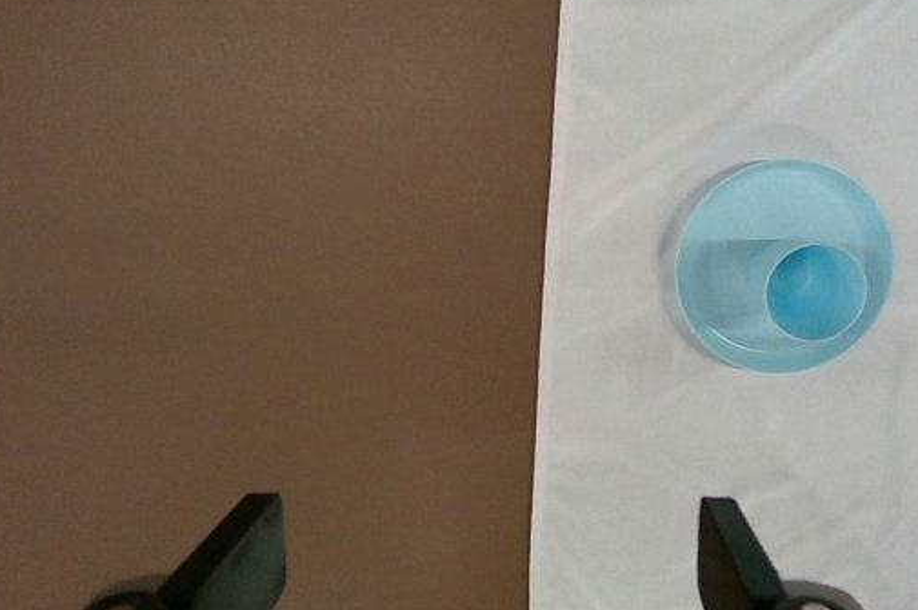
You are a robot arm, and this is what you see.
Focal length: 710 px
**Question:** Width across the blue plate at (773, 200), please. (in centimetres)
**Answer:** 18.3

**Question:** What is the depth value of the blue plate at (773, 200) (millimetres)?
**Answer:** 597

